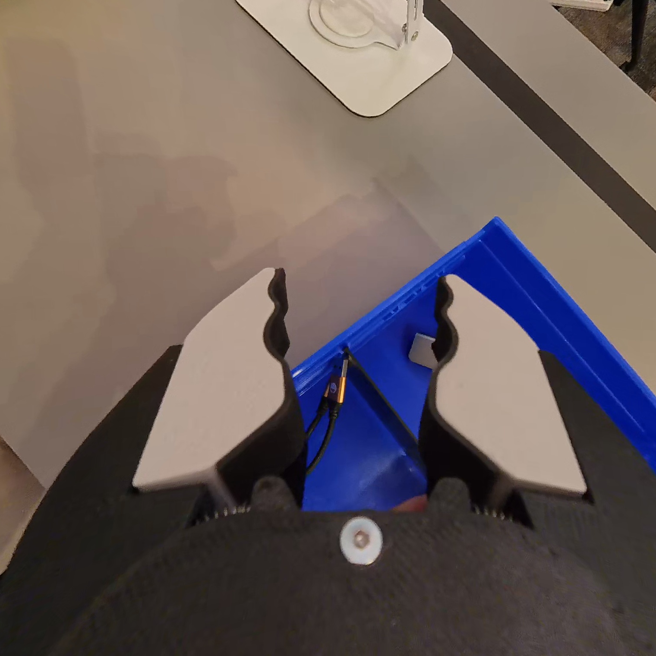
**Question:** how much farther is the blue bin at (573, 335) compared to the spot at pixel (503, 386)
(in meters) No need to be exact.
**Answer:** 0.17 m.

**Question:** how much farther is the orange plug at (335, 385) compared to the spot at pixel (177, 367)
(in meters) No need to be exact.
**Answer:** 0.16 m.

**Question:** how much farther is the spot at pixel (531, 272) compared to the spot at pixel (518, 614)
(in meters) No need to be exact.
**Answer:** 0.19 m.

